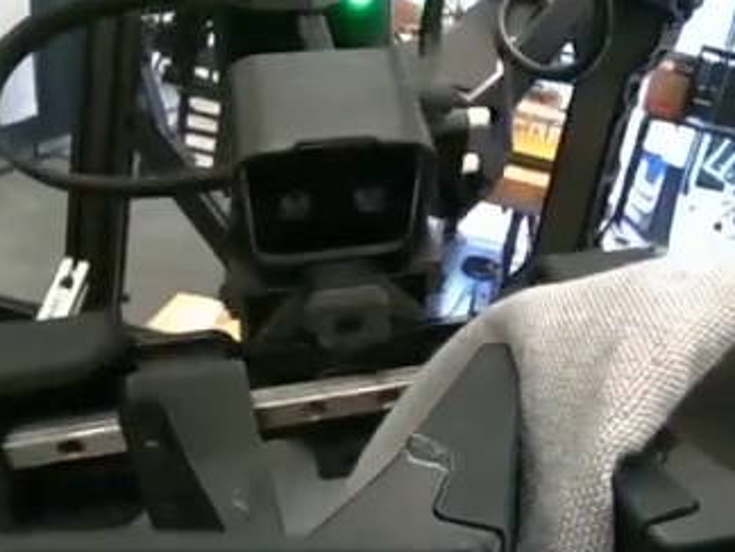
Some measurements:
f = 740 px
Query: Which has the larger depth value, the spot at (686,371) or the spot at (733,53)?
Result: The spot at (733,53)
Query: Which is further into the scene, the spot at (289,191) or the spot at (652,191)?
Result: The spot at (652,191)
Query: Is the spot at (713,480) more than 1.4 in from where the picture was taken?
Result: Yes
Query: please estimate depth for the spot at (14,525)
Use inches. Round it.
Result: 8 in
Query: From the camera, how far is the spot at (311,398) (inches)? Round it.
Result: 8 in
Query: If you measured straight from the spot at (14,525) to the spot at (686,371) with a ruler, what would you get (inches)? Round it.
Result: 7 in
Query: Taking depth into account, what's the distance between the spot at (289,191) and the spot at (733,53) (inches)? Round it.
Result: 154 in
